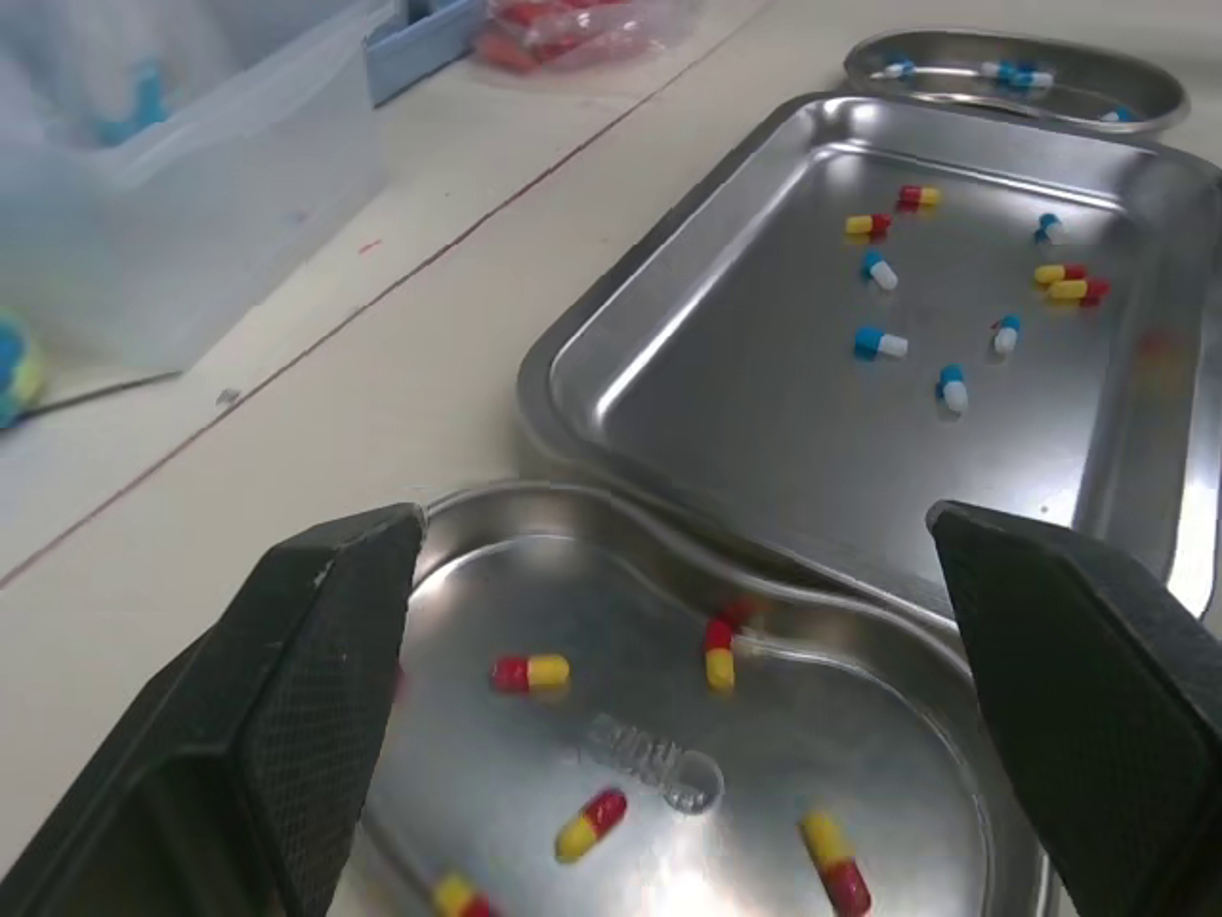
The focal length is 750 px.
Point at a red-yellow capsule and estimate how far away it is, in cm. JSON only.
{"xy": [718, 635], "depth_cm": 20.4}
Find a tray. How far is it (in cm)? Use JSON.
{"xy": [701, 383], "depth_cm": 28.0}
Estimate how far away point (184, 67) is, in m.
0.309
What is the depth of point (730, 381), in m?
0.280
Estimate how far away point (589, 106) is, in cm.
44.6
